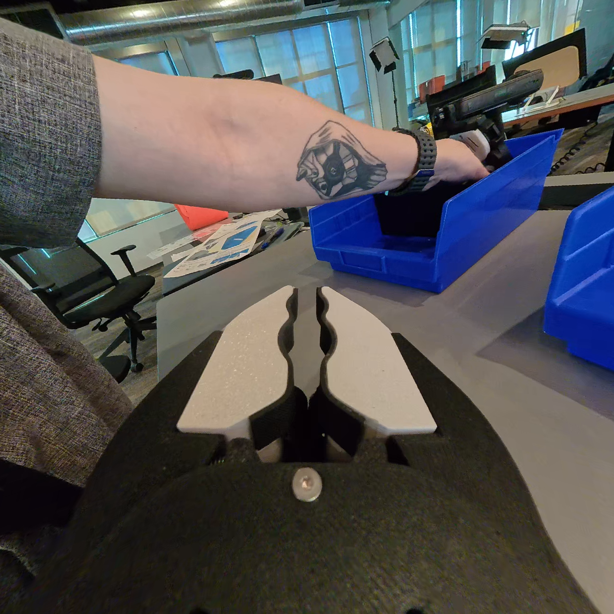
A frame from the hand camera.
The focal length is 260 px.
1. Q: distance between point (417, 139) and point (270, 613)?
A. 10 cm
B. 36 cm
C. 19 cm
B
2. Need to know if point (594, 71) is further from the camera than point (605, 156).
A. Yes
B. No
A
3. Camera-to-point (192, 405) range?
A. 7 cm
B. 10 cm
A
4. how far away is point (562, 54) from point (605, 156)
A. 422 cm
B. 157 cm
C. 691 cm
D. 258 cm
B
5. Find the depth of point (417, 139).
A. 47 cm
B. 17 cm
C. 28 cm
C
